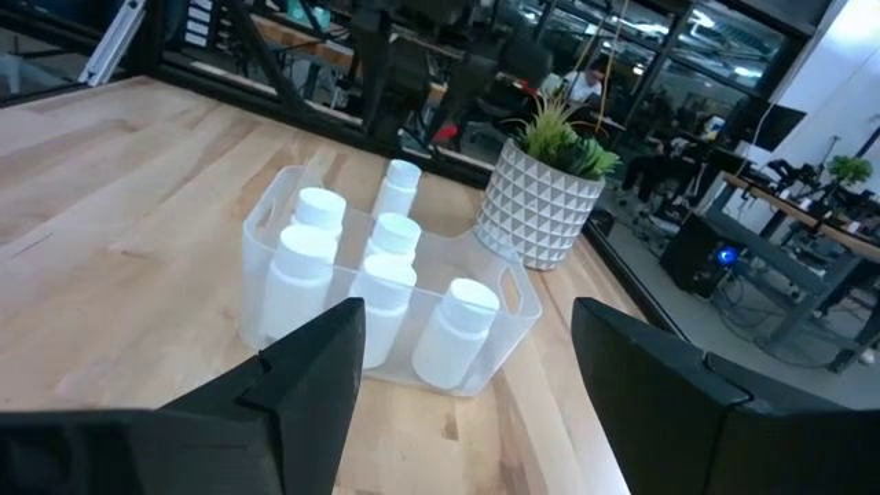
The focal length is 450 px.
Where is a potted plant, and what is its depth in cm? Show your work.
Pixel: (554, 164)
Opposite edges: (499, 159), (590, 208)
Apparent size = √((590 − 499)² + (208 − 159)²) = 103 px
Physical size ≈ 12.1 cm
Distance from the camera = focal length × physical size / apparent size = 450 × 12.1 / 103 = 52.9 cm
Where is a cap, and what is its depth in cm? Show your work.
Pixel: (472, 304)
Opposite edges: (445, 294), (494, 318)
Apparent size = √((494 − 445)² + (318 − 294)²) = 55 px
Physical size ≈ 3.6 cm
Distance from the camera = focal length × physical size / apparent size = 450 × 3.6 / 55 = 29.5 cm
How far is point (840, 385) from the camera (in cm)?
267.7
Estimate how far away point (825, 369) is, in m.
2.81
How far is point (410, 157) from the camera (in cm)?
72.8
